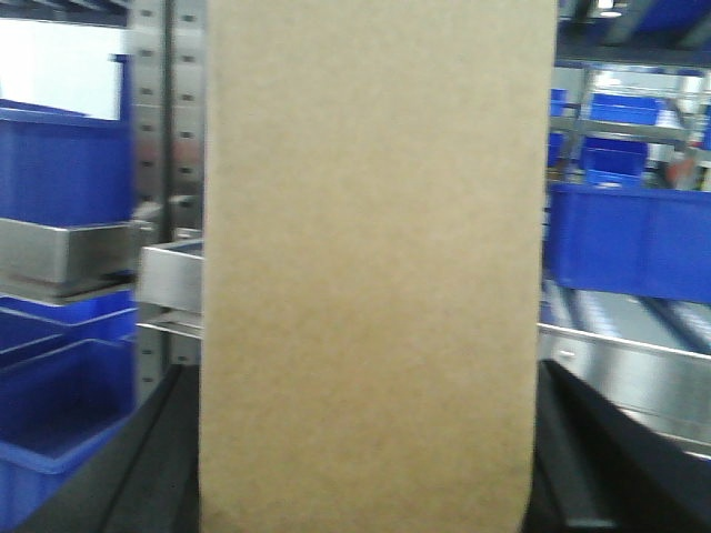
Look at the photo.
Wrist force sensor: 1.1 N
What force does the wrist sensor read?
1.1 N

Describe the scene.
A plain tan, cardboard-like surface fills the middle of the view, close to the camera. Behind it are metal racks and rails with blue bins on both sides. Dark shapes show at the bottom on either side of the tan surface.

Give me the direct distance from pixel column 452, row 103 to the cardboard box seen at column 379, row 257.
about 2.1 centimeters

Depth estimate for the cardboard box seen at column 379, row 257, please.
about 7.1 centimeters

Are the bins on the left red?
No, they're blue.

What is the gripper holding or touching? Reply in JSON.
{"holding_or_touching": "possibly a tan, cardboard-like object", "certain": false}

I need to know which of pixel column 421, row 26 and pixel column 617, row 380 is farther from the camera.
pixel column 617, row 380

